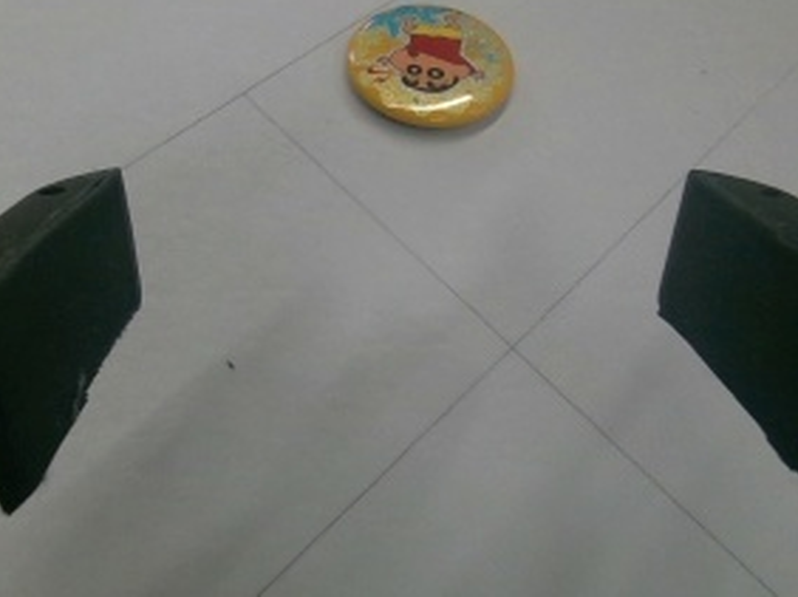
| width across the round badge | 4 centimetres |
